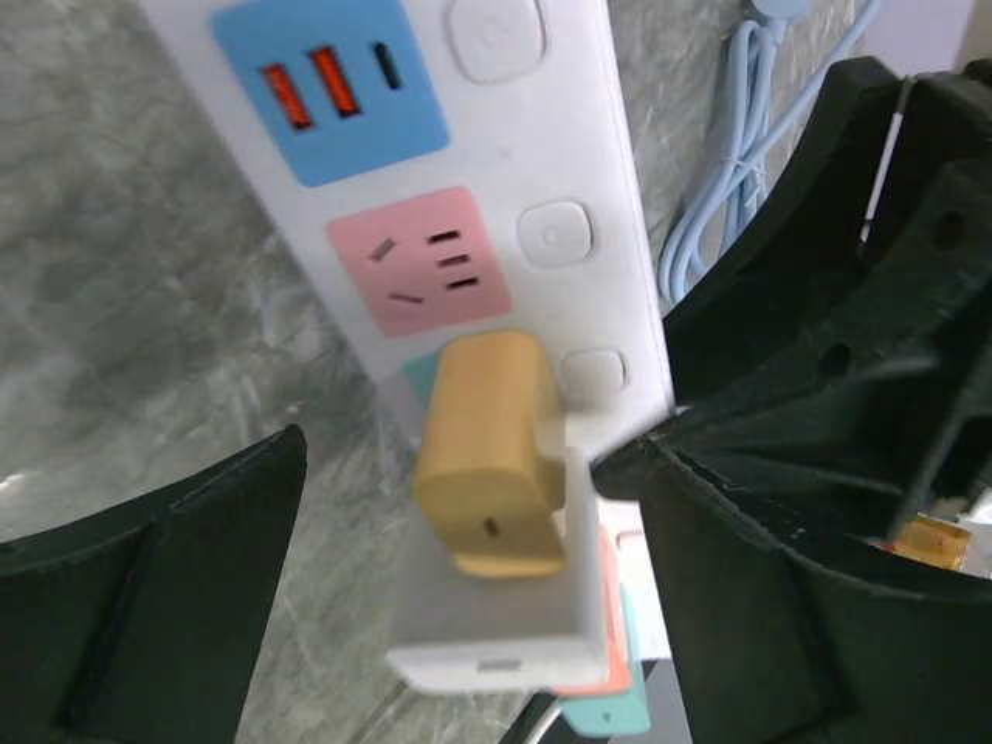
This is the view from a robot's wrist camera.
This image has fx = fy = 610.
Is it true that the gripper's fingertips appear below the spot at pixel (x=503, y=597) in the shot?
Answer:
no
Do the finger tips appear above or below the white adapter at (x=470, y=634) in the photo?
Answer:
above
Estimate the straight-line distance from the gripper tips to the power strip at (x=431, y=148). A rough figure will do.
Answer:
about 0.07 m
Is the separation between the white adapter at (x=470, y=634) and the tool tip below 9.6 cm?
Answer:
yes
